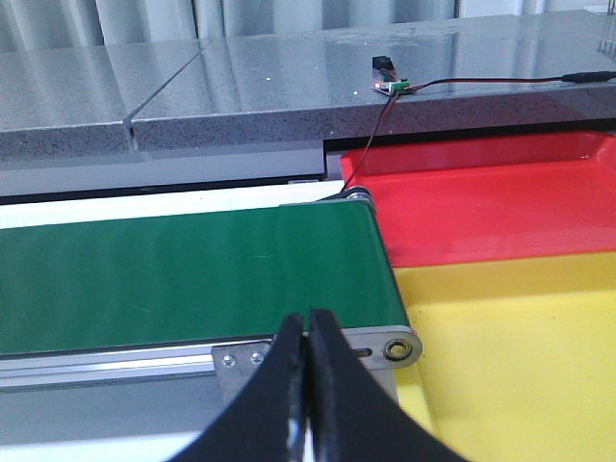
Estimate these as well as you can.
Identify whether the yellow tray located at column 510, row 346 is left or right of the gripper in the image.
Compared with the jaws, the yellow tray located at column 510, row 346 is off to the right.
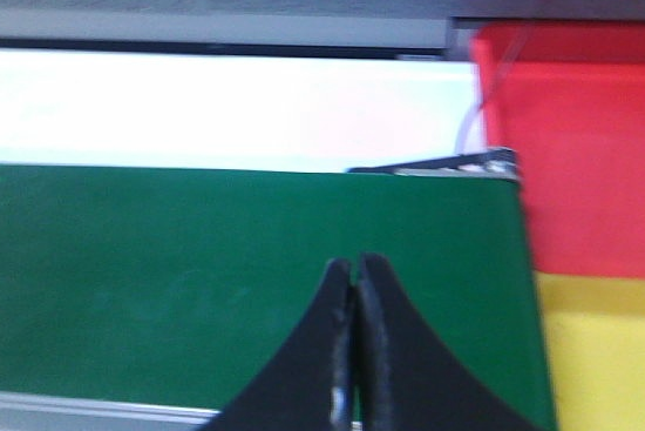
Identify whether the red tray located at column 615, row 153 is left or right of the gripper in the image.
Compared with the jaws, the red tray located at column 615, row 153 is off to the right.
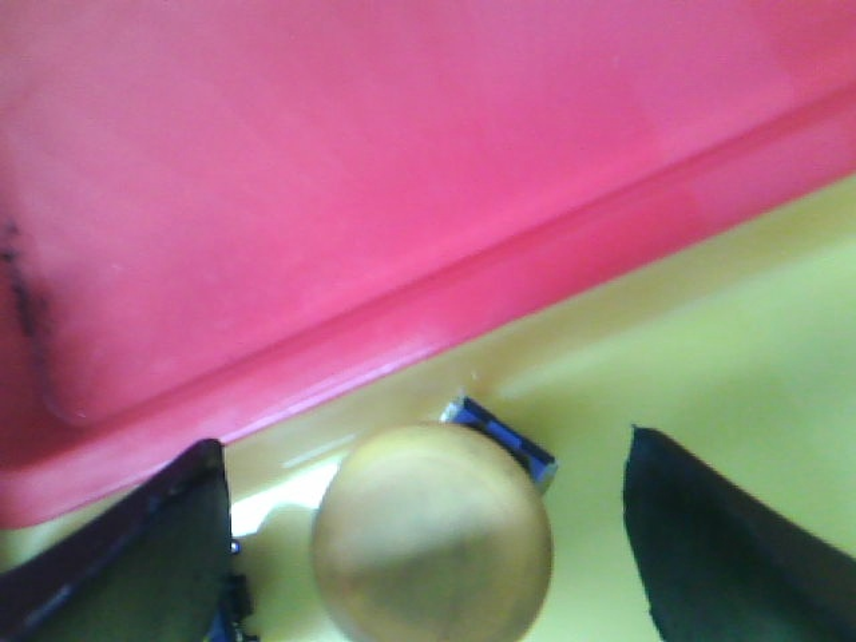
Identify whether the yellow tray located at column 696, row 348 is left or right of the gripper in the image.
Compared with the jaws, the yellow tray located at column 696, row 348 is off to the right.
